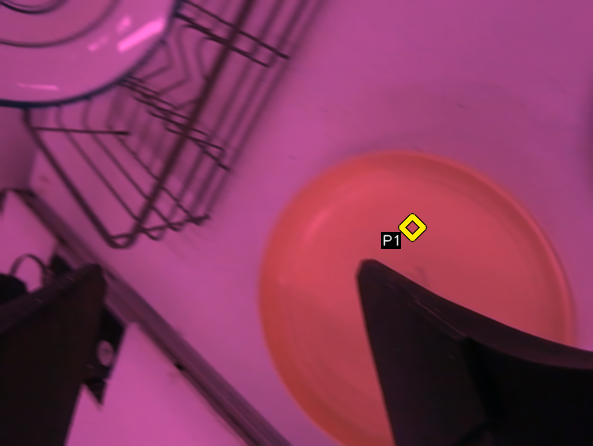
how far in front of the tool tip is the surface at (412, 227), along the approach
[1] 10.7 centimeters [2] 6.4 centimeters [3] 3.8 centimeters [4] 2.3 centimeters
[1] 10.7 centimeters
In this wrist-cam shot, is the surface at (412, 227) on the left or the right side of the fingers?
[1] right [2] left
[1] right
